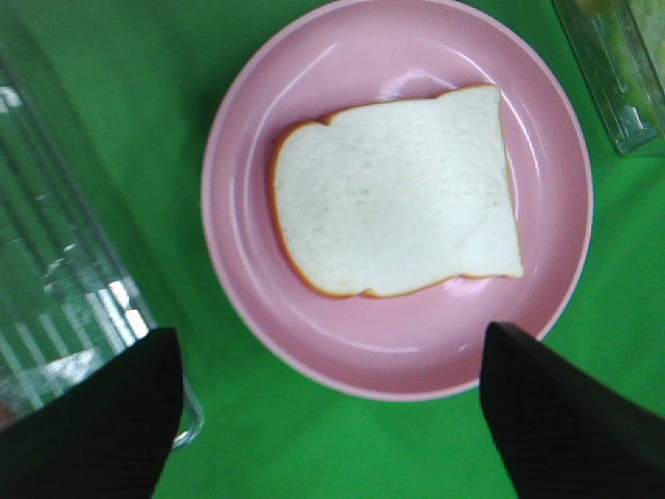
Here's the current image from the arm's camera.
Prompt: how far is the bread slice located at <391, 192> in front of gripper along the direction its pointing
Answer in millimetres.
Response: 149

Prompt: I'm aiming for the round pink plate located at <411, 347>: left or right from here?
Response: right

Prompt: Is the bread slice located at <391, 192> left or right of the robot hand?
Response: right

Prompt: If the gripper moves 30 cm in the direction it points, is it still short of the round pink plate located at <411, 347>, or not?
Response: no

